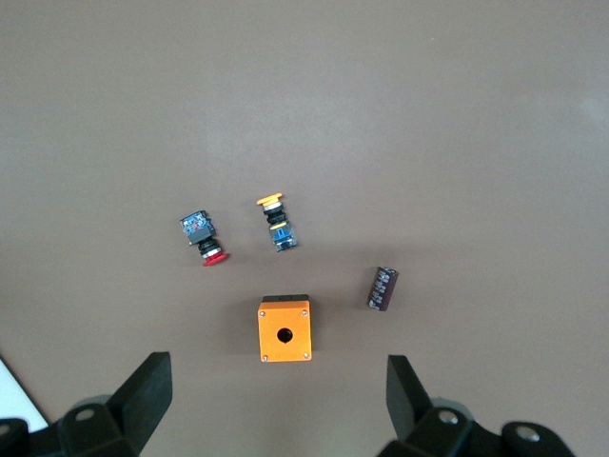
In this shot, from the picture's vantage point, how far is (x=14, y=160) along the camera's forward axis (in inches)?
21.28

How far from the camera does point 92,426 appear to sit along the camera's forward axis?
0.334 feet

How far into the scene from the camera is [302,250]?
1.851 ft

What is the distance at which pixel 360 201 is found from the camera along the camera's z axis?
55.4cm

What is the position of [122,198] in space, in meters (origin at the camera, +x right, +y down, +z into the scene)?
(-0.277, -0.047, 0.550)

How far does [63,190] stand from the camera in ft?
1.797

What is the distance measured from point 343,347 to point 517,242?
1.041 feet

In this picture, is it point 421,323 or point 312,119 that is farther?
point 421,323

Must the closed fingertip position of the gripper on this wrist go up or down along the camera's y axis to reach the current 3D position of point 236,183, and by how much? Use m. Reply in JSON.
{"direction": "up", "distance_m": 0.129}

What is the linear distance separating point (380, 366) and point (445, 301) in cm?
14.8

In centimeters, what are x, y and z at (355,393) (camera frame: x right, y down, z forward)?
(7.9, 26.8, 60.0)

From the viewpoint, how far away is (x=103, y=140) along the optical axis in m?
0.538

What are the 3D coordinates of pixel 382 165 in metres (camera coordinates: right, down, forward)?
(0.111, -0.096, 0.547)

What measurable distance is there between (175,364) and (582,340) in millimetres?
658

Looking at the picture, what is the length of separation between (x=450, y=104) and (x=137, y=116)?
0.457 m

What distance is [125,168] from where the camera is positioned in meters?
0.544

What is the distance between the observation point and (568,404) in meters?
0.605

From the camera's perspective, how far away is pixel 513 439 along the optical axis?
94 millimetres

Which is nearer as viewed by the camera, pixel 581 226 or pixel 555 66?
pixel 555 66

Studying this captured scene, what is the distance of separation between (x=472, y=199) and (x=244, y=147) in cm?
35.1

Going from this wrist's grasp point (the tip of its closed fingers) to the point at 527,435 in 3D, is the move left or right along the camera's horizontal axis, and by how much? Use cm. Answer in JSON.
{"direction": "right", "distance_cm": 6.8}

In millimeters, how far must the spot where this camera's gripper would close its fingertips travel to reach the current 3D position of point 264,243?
404

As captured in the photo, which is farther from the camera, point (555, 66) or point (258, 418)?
point (258, 418)

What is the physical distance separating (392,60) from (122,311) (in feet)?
1.831

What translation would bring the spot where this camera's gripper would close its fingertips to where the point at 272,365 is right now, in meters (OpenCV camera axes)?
(-0.044, 0.158, 0.427)
